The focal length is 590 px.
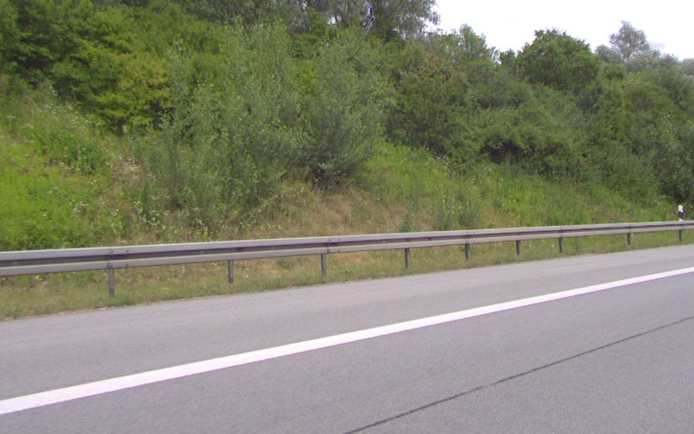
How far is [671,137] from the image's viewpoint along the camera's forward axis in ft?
108

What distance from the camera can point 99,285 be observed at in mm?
10744

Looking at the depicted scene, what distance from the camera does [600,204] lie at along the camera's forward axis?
1063 inches

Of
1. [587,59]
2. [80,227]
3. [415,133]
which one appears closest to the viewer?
[80,227]

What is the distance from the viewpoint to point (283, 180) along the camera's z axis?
16.1 meters

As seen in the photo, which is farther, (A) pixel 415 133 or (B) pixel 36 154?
(A) pixel 415 133

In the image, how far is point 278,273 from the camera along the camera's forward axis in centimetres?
1207

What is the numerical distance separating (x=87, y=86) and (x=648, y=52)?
44326 mm

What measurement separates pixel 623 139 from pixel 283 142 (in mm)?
21216

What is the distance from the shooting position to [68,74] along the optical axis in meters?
16.8

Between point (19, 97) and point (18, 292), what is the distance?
7.35 m

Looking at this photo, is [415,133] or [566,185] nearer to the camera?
[415,133]

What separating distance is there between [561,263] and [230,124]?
8.38 m

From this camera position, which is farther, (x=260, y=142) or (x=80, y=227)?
(x=260, y=142)

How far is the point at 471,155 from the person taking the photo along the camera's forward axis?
80.0 ft

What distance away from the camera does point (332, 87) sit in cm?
1825

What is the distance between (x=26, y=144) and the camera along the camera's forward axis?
554 inches

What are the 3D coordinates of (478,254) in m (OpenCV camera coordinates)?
(3.28, 0.90, 14.79)

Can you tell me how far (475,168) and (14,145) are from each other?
17.0m

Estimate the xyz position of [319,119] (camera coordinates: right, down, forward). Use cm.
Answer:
(-86, -290, 1806)

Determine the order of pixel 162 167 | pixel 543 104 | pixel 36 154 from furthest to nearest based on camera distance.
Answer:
pixel 543 104, pixel 162 167, pixel 36 154

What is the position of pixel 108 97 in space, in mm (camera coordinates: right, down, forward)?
(-6626, -3196, 16122)

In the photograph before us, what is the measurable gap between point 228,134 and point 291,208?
2846 millimetres
